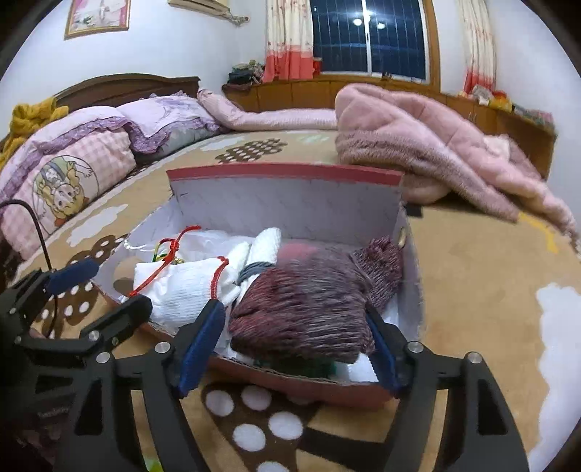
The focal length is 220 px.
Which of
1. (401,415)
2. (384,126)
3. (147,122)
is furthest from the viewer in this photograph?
(147,122)

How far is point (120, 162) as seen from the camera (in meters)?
0.609

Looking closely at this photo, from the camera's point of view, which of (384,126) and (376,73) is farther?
(376,73)

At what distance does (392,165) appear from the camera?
312mm

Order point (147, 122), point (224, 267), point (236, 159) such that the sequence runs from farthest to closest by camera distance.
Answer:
1. point (147, 122)
2. point (236, 159)
3. point (224, 267)

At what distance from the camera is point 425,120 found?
0.342m

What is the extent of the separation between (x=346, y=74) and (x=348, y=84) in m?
0.550

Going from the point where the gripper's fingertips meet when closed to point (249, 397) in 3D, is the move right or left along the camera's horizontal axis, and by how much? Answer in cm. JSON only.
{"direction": "left", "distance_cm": 2.9}

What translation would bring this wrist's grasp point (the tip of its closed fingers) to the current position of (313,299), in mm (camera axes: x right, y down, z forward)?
(9, -12, -32)

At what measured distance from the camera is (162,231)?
0.260 meters

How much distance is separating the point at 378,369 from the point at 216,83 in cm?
268.0

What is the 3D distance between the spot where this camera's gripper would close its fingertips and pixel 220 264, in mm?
58

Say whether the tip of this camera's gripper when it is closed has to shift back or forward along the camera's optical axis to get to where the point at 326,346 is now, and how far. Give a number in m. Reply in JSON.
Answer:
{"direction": "back", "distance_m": 0.045}

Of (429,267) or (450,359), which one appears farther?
(429,267)

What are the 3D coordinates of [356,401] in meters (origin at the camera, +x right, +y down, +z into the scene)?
(0.037, 0.091, 0.101)

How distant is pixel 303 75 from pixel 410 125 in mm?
2217

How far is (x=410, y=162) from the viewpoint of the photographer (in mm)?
283

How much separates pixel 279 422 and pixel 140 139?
0.987 m

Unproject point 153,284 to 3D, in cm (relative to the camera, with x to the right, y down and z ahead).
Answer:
(-9.9, 2.9, 13.8)

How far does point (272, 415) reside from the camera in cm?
11.2

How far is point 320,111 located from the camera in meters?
1.100

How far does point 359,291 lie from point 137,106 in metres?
1.171

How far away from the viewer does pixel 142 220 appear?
1.214 feet

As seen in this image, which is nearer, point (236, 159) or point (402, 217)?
point (402, 217)

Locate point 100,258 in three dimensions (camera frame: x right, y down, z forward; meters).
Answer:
(-0.311, 0.023, 0.267)

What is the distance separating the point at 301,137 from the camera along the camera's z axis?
2.457ft

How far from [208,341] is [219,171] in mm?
193
